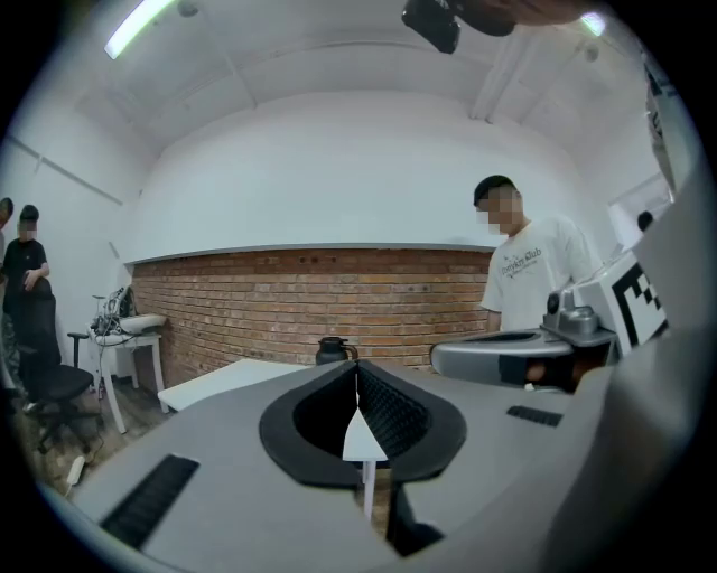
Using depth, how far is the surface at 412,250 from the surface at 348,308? 508 mm
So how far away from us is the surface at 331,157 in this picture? 918 mm
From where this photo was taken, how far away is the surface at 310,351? 901 mm
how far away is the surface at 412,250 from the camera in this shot 968 mm
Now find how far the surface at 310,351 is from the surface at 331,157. 1193 mm
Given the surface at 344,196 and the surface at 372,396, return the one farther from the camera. The surface at 344,196
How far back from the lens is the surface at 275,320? 934 mm
